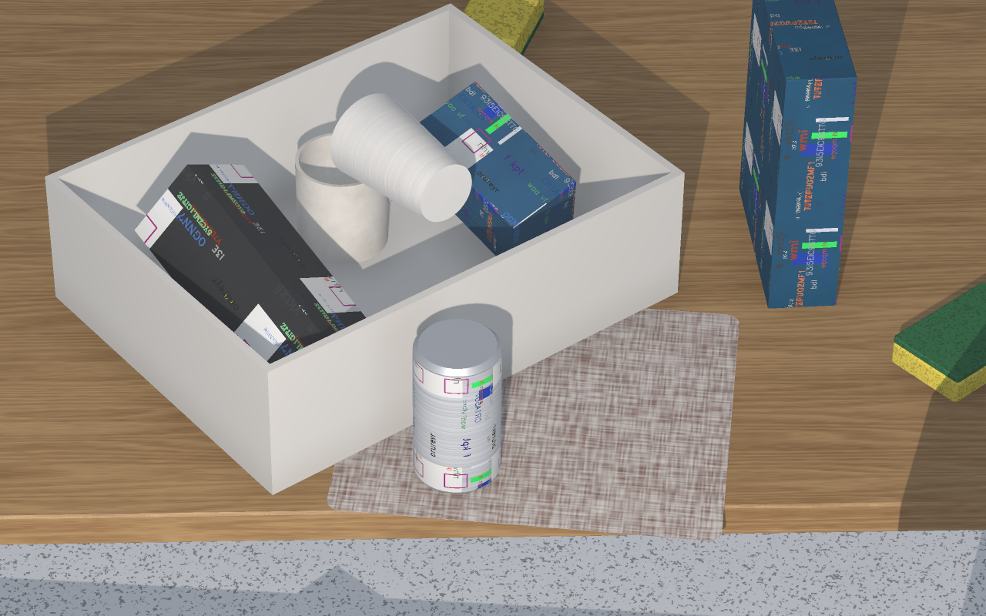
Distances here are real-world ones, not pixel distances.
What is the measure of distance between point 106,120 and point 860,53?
0.666 metres

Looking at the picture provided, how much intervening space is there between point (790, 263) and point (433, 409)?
362mm

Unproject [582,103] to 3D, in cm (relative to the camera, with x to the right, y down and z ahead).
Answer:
(7.2, -16.5, 273.3)

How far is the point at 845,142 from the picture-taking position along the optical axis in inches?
103.28

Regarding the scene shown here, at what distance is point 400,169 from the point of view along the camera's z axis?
2635 millimetres

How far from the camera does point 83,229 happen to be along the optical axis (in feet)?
8.623

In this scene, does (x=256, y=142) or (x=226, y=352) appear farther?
(x=256, y=142)

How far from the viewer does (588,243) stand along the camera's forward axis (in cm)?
262.9

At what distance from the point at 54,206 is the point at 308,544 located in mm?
1022

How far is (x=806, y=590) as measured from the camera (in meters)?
3.565

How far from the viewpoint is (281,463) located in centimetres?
252.9

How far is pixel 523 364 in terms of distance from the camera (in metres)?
2.655

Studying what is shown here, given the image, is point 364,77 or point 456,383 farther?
point 364,77

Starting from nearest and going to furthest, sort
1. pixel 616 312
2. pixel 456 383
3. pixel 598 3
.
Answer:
1. pixel 456 383
2. pixel 616 312
3. pixel 598 3

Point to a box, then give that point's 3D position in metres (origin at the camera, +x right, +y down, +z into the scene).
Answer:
[245,261], at (-0.187, -0.035, 2.563)

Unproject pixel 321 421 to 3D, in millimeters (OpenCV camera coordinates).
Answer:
(-128, 85, 2534)

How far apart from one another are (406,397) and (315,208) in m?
0.220

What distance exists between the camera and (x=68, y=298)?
270.5 cm
